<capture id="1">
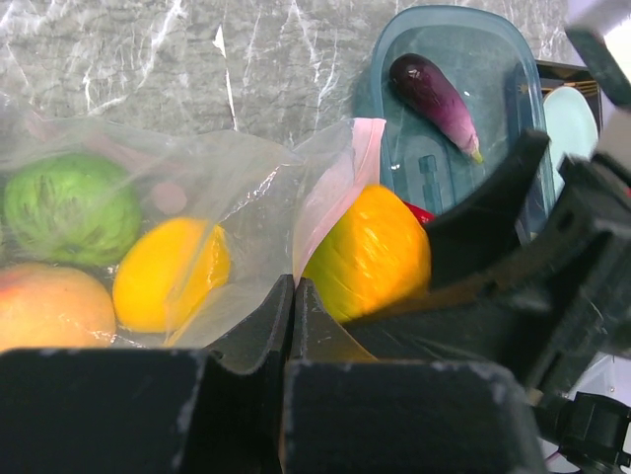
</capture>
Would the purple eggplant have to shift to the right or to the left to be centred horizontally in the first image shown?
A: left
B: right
A: left

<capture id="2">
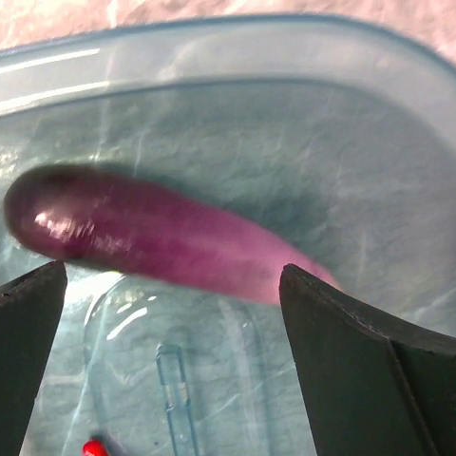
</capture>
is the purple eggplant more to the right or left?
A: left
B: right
A: left

